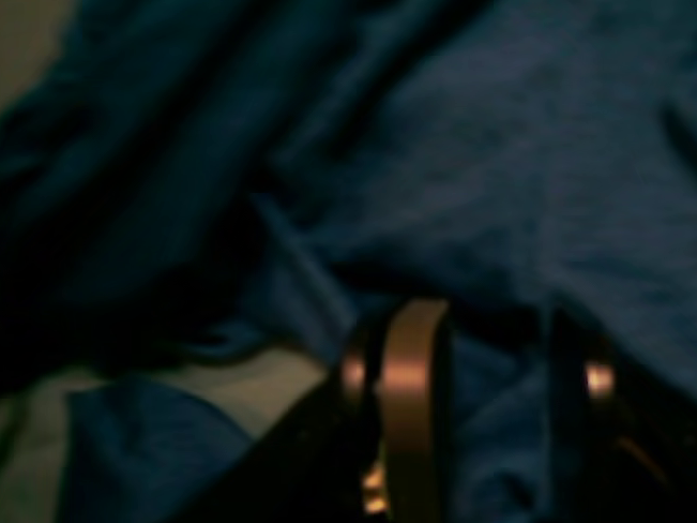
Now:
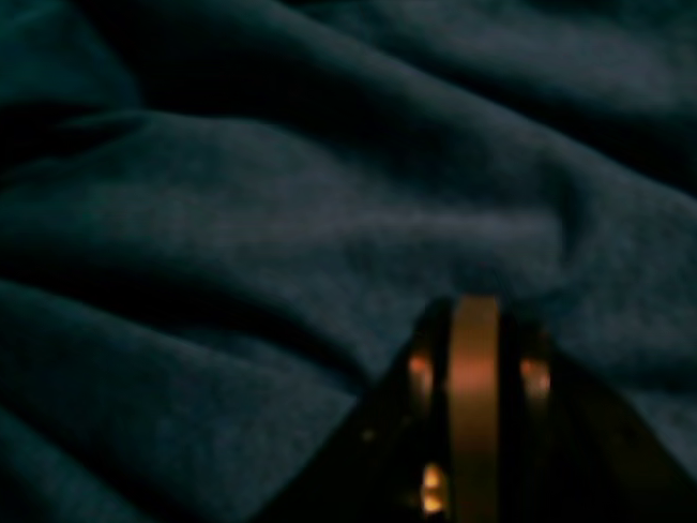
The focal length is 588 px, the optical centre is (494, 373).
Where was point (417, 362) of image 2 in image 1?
on the gripper
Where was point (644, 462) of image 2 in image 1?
on the gripper
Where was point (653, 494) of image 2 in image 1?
on the gripper
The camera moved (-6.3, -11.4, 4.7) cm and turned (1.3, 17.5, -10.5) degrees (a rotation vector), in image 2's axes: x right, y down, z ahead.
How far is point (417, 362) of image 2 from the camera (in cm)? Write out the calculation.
Same point in image 1: it moves with the camera, so can't triangulate
Depth by eye ≈ 9.0 cm
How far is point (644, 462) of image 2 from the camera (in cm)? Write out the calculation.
Same point in image 1: it moves with the camera, so can't triangulate
Depth by eye ≈ 7.0 cm
